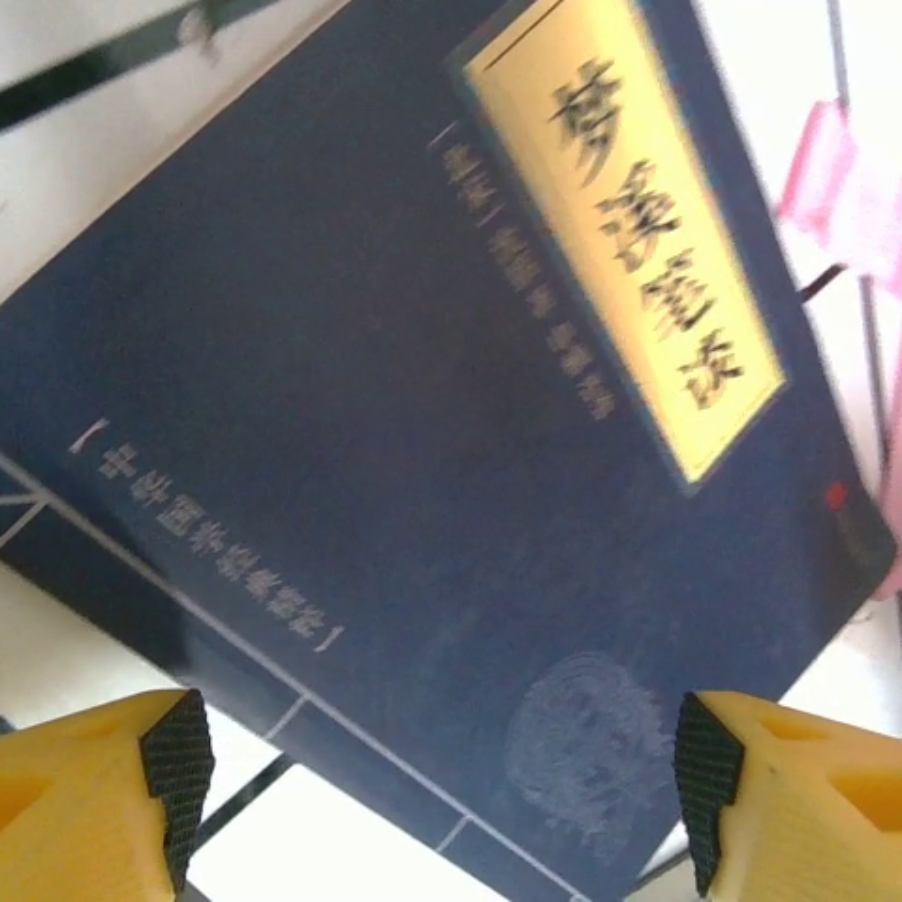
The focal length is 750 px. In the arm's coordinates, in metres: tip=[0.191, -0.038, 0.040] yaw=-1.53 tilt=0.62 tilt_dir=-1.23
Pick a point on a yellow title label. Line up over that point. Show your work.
Yellow title label: at (570, 83)
Where the gripper would land: (335, 628)
Gap right in the picture ≈ 0.043 m
Gap up in the picture ≈ 0.082 m
Picture right, in the arm's axes = (cos(yaw), sin(yaw)) = (cos(-1.53), sin(-1.53)) = (0.041, -0.999)
Picture up, in the arm's axes = (-sin(yaw), cos(yaw)) = (0.999, 0.041)
Move = gap right · picture right + gap up · picture up = 0.043 · (0.041, -0.999) + 0.082 · (0.999, 0.041) = (0.084, -0.040) m
Target = tip + move = (0.191, -0.038) + (0.084, -0.040) = (0.275, -0.078) m
Distance to move = √(0.084² + (-0.040)²) = 0.093 m
Lined up to begin with (within 0.02 m)? 0.093 ≥ 0.02, so no
